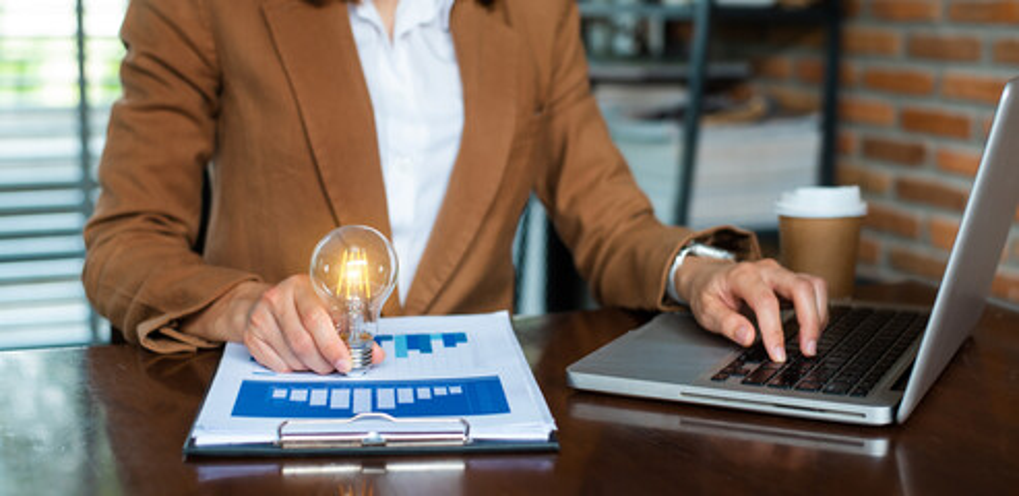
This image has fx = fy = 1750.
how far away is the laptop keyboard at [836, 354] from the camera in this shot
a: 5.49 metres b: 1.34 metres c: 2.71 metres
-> b
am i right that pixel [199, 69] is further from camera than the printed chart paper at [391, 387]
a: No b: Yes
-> b
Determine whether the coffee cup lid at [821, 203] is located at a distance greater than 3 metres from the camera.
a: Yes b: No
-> b
